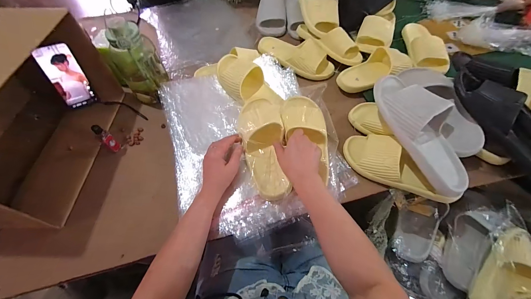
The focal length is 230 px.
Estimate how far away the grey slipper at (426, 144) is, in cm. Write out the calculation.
Edge pixels: (383, 77), (466, 190)
Physical size across the view ≈ 29.7 cm
Apparent size = √((466 − 383)² + (190 − 77)²) = 140 px
Distance from the camera = focal length × physical size / apparent size = 230 × 29.7 / 140 = 48.8 cm
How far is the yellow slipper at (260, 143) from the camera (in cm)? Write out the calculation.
Edge pixels: (255, 98), (274, 200)
Physical size across the view ≈ 23.4 cm
Apparent size = √((274 − 255)² + (200 − 98)²) = 104 px
Distance from the camera = focal length × physical size / apparent size = 230 × 23.4 / 104 = 51.8 cm
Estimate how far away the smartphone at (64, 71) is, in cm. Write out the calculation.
Edge pixels: (46, 45), (83, 105)
Physical size across the view ≈ 17.8 cm
Apparent size = √((83 − 46)² + (105 − 45)²) = 70 px
Distance from the camera = focal length × physical size / apparent size = 230 × 17.8 / 70 = 58.5 cm
